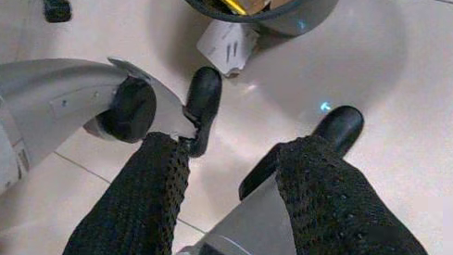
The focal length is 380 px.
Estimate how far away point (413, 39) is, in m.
0.60
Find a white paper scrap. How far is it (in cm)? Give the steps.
Pixel: (226, 46)
Edges: (206, 30), (248, 58)
Apparent span = √((248 − 206)² + (58 − 30)²) = 50 px
Real span ≈ 9.3 cm
Distance = focal length × real span / apparent span = 380 × 9.3 / 50 = 70.7 cm
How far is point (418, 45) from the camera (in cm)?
59.8
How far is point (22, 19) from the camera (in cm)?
90.6
